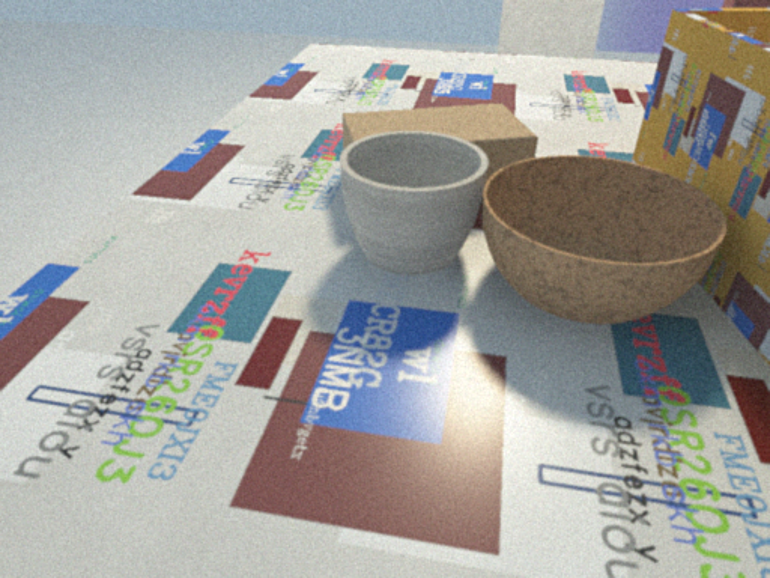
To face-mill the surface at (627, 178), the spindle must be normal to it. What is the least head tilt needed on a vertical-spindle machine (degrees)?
86 deg
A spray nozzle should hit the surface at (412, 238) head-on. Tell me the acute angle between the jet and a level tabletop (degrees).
11 deg
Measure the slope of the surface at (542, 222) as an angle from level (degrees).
56 deg
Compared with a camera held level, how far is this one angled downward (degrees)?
36 deg
